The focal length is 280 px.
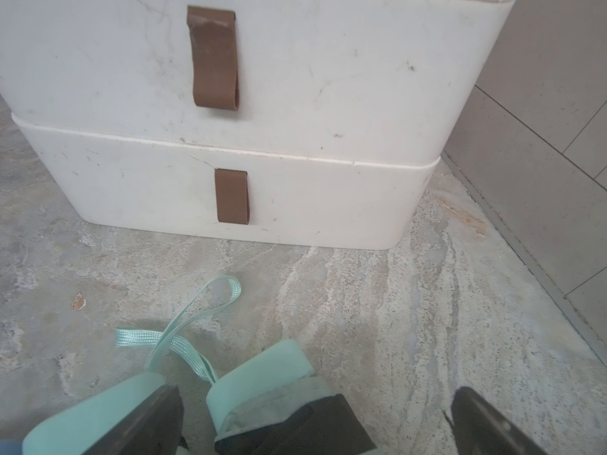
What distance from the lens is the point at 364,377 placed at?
0.544 feet

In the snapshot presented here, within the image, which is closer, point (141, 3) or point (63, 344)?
point (141, 3)

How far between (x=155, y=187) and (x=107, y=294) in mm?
74

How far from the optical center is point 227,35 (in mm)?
127

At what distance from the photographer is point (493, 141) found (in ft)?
1.105

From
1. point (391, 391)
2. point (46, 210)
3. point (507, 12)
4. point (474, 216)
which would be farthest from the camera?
point (474, 216)

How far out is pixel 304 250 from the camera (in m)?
0.228

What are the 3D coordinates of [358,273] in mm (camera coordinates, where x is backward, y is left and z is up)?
(-216, -44, -34)

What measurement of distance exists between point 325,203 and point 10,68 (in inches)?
7.10

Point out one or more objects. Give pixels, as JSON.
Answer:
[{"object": "mint umbrella", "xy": [271, 375]}]

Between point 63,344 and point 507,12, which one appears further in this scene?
point 63,344

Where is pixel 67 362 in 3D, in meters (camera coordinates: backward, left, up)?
(-0.161, 0.134, -0.072)

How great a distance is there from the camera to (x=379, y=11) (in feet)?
0.398

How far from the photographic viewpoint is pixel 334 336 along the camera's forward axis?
0.594 ft

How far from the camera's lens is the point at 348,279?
0.697ft

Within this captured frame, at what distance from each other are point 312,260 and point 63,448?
6.35 inches

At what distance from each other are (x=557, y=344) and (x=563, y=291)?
4.33 inches

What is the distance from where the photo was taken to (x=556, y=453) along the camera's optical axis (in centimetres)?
14.7
